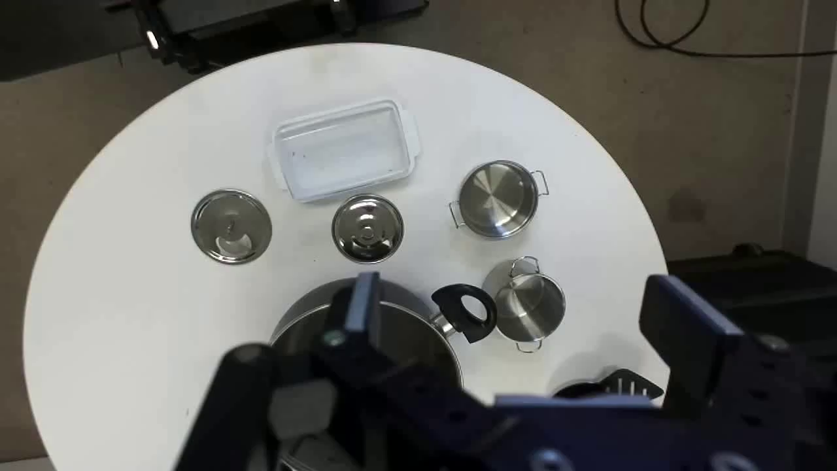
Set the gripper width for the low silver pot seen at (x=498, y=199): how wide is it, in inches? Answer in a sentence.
The low silver pot seen at (x=498, y=199) has a width of 3.8 inches.

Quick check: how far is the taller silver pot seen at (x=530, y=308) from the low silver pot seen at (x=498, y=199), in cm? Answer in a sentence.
The vector from the taller silver pot seen at (x=530, y=308) to the low silver pot seen at (x=498, y=199) has a length of 14.8 centimeters.

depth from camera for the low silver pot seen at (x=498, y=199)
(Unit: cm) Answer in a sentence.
The distance from the camera to the low silver pot seen at (x=498, y=199) is 60.1 centimeters.

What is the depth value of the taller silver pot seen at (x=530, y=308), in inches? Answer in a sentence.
The taller silver pot seen at (x=530, y=308) is at a depth of 24.4 inches.

